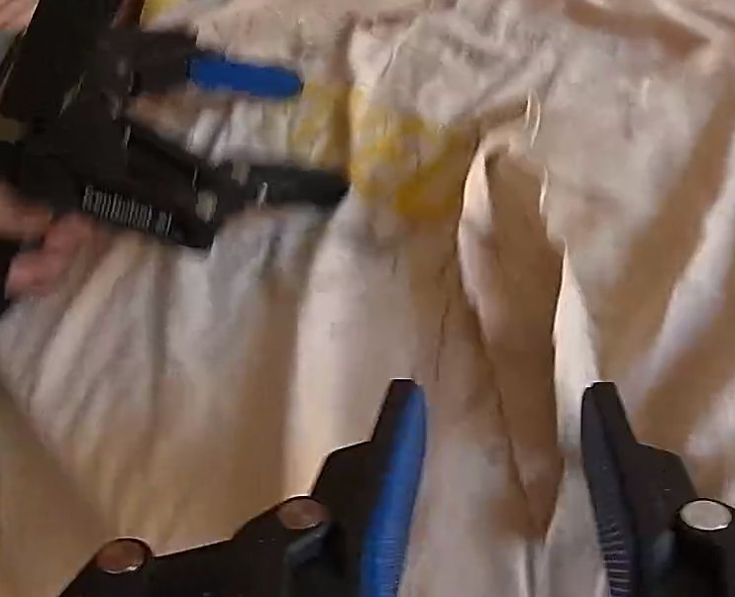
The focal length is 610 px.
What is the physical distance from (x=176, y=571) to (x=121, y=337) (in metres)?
0.187

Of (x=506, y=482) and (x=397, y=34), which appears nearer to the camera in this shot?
(x=506, y=482)

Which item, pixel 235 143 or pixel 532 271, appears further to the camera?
pixel 235 143

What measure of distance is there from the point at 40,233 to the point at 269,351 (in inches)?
4.18

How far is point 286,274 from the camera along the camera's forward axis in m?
0.235

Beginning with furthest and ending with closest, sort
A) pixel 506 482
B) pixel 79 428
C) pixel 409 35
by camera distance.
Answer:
pixel 409 35
pixel 79 428
pixel 506 482

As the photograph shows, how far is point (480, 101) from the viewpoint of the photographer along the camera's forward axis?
27.4cm

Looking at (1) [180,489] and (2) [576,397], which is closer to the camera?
(2) [576,397]

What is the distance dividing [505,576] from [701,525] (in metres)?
0.093

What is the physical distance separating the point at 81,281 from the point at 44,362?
4.6cm

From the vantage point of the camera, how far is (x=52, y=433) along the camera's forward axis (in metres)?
0.226

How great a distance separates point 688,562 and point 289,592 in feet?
0.174

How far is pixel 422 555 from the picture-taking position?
0.163 m

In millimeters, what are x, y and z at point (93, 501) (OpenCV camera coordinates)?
(-104, 75, 203)

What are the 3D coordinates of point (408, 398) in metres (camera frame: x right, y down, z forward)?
(0.007, 0.019, 0.115)

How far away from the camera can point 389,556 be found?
3.38 inches

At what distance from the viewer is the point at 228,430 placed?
206 mm

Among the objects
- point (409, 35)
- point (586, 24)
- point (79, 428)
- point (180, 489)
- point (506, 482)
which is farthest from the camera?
point (409, 35)

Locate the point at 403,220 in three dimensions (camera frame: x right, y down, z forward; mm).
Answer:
(14, -30, 237)

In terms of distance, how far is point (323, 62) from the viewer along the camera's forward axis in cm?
33.6

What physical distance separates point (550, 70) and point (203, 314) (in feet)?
0.640

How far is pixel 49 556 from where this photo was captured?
19.7 centimetres

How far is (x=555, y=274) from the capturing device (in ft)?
0.631
